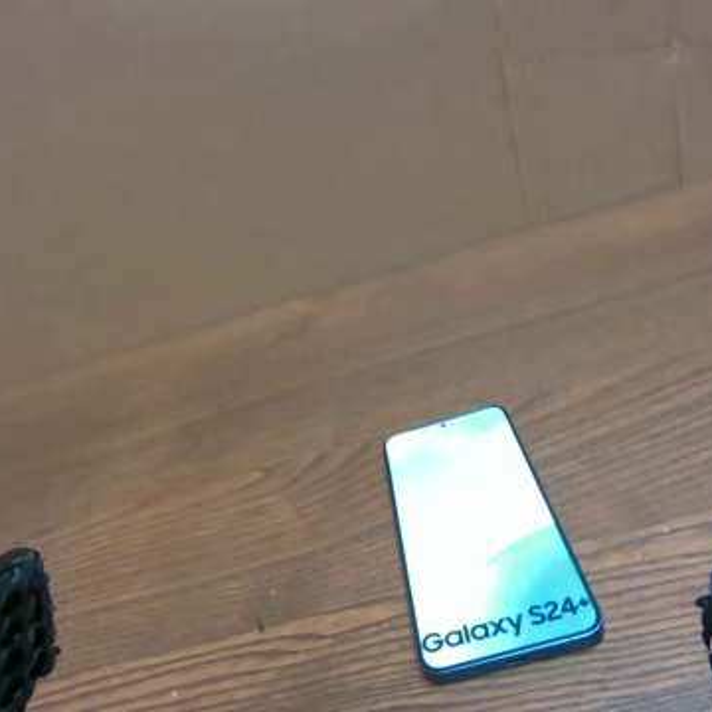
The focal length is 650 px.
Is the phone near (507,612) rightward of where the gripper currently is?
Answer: Yes.
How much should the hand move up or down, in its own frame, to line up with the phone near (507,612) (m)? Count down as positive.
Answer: 0.139
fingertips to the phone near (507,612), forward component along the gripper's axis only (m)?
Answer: 0.121
